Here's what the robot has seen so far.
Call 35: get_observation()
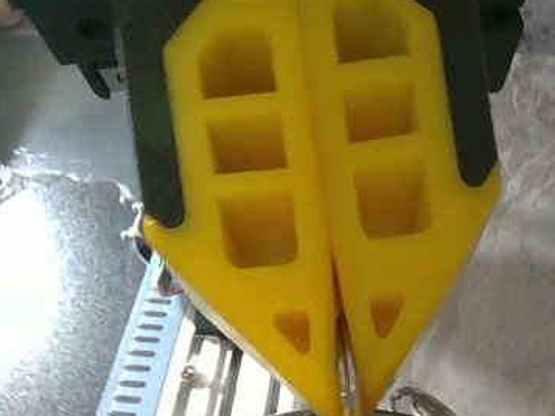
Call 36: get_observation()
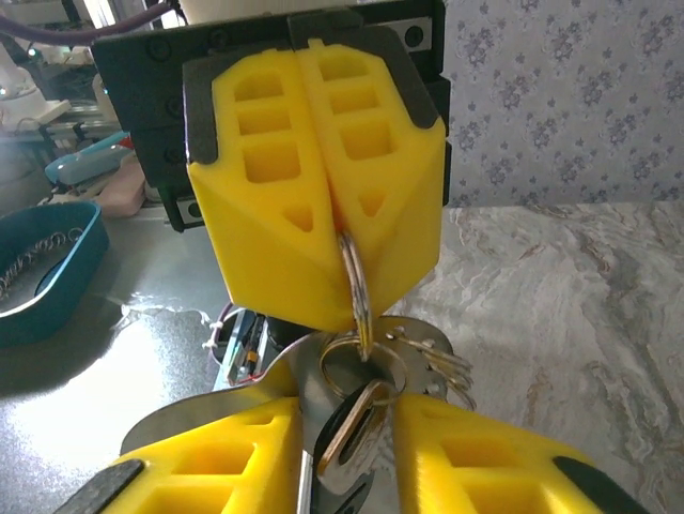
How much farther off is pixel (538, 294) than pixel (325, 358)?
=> 16.4 inches.
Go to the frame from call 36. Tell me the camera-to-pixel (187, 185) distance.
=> 5.4 inches.
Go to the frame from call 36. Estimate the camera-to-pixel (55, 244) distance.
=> 26.0 inches.
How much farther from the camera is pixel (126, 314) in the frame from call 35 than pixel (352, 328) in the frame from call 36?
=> 15.0 inches.
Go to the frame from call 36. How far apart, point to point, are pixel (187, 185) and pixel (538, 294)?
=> 19.0 inches.
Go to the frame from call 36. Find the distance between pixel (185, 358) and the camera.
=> 18.9 inches.
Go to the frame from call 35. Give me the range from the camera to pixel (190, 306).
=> 17.8 inches.
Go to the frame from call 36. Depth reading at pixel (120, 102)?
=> 4.5 inches.
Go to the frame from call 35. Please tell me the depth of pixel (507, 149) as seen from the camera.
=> 20.9 inches.
